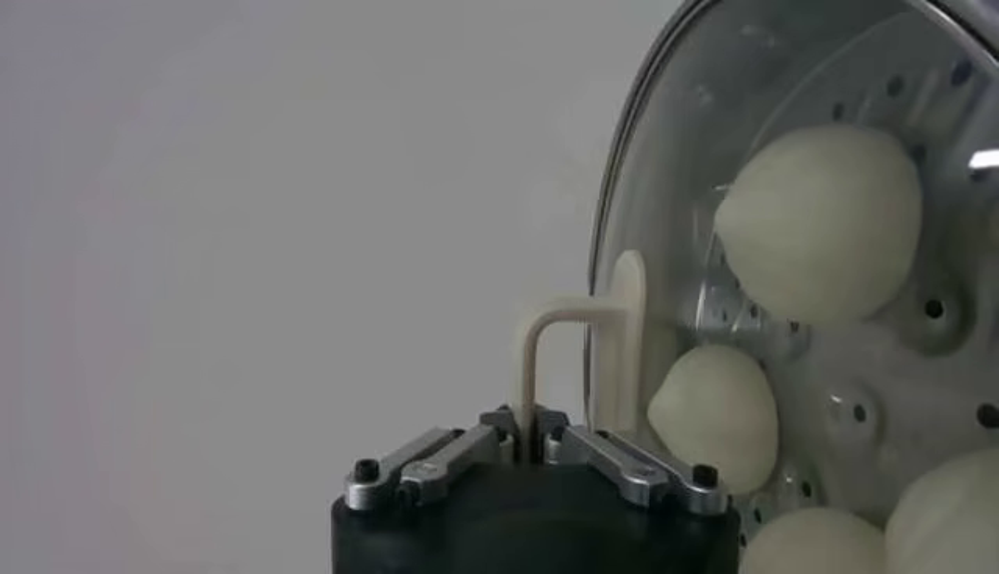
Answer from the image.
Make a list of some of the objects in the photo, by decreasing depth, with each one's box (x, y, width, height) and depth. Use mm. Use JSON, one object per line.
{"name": "white steamed bun", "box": [648, 346, 129, 148], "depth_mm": 251}
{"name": "white steamed bun", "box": [715, 125, 206, 198], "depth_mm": 178}

